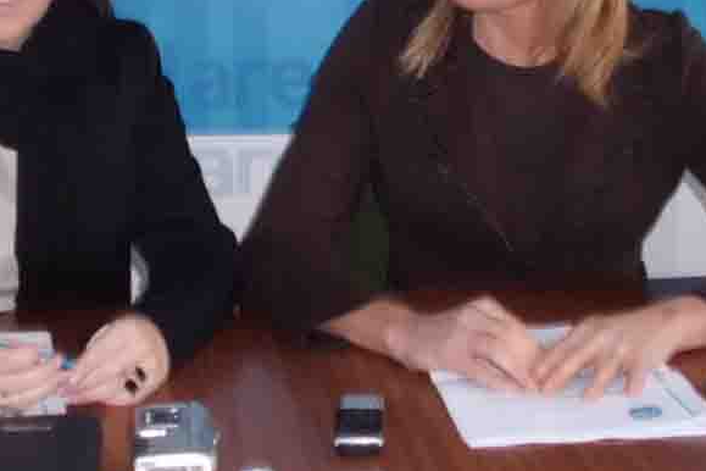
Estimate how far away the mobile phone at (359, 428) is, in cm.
142.6
